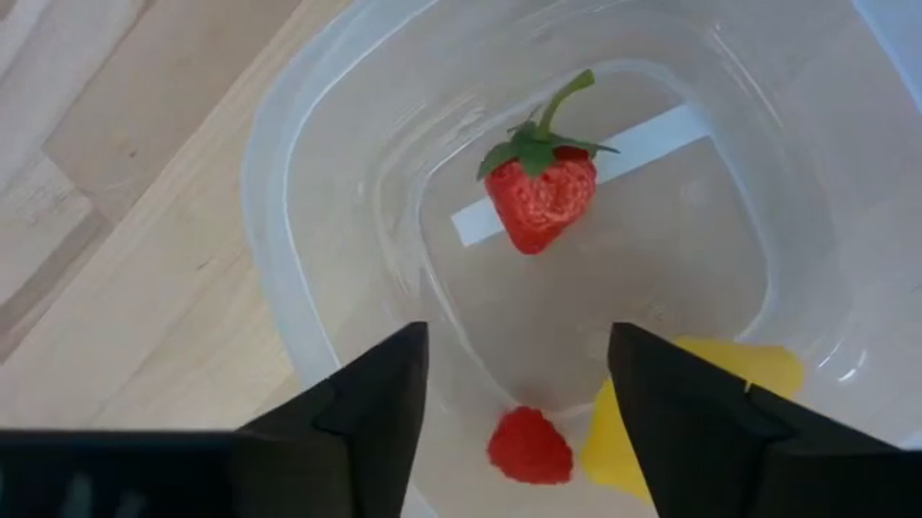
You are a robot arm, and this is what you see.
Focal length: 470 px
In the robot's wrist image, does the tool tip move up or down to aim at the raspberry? Down.
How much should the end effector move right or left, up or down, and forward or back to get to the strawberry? Right 0.010 meters, up 0.029 meters, forward 0.032 meters.
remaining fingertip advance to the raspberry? 0.031 meters.
